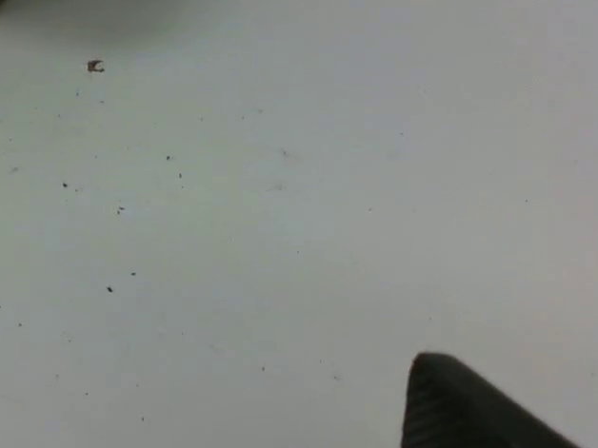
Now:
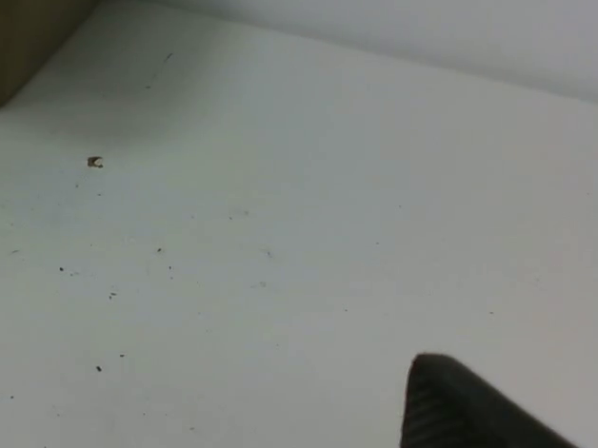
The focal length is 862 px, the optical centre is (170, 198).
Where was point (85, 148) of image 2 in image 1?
[84, 51]
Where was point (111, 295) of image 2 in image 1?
[118, 209]
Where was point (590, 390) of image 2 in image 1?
out of view
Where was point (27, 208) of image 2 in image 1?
[25, 121]
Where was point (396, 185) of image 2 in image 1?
[421, 68]
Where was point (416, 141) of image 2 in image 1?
[442, 17]
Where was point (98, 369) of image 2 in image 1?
[107, 290]
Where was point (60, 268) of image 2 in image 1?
[63, 184]
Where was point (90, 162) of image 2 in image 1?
[91, 66]
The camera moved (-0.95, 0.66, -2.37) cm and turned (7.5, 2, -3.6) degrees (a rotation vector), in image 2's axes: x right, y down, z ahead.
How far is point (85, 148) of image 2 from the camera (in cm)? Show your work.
In image 1: (84, 51)
Lens distortion: small
Without the rotation = (84, 51) rotated by (-7.5, -2, 3.6) degrees = (61, 159)
Parallax in x = 61 - 85 = -24 px
Pixels from centre = 61 - 170 = -109 px
Depth = (focal length * move right - pixels from centre * move ahead) / parallax = (862 * (-0.95) - (-109) * (-2.37)) / (-24) = (-818.9 - 258.33) / (-24) = -1077.23 / (-24) = 44.9 cm
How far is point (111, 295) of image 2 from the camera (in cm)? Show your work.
In image 1: (118, 209)
Lens distortion: small
Without the rotation = (118, 209) rotated by (-7.5, -2, 3.6) degrees = (83, 319)
Parallax in x = 83 - 111 = -28 px
Pixels from centre = 83 - 170 = -87 px
Depth = (focal length * move right - pixels from centre * move ahead) / parallax = (862 * (-0.95) - (-87) * (-2.37)) / (-28) = (-818.9 - 206.19) / (-28) = -1025.09 / (-28) = 36.6 cm
